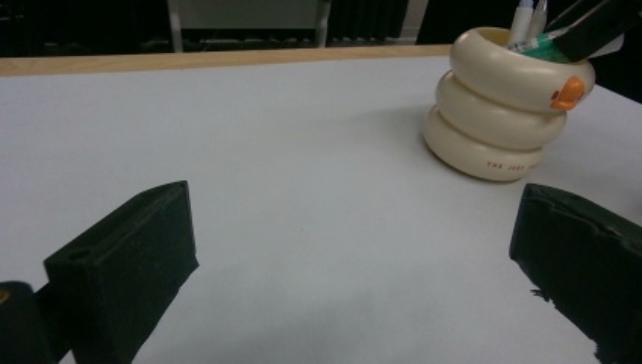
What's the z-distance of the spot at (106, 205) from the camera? It's 201 millimeters away.
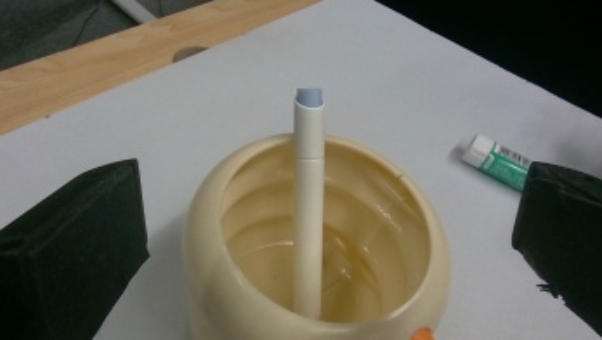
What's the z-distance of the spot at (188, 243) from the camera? It's 131 millimeters away.
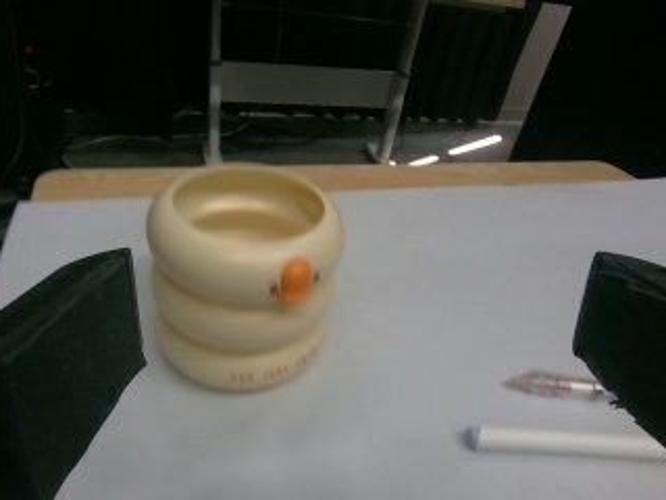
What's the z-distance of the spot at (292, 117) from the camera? It's 2310 millimeters away.
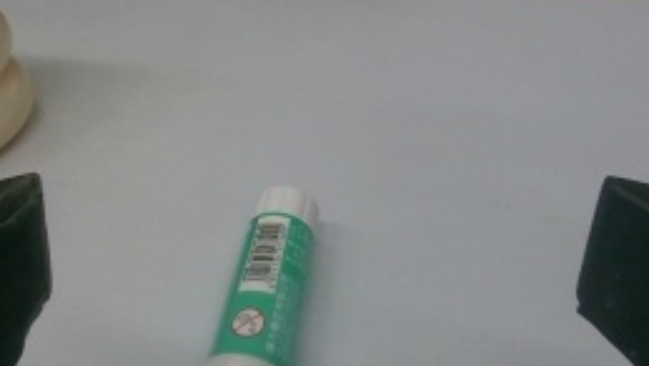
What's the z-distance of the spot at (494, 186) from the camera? It's 236 millimeters away.
